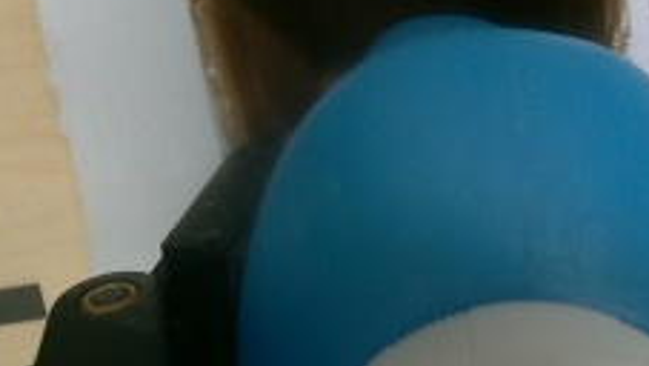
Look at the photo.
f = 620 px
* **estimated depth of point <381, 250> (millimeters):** 68
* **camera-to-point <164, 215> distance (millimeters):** 343
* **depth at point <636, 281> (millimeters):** 64
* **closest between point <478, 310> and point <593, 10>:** point <478, 310>
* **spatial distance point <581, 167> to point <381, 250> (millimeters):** 24
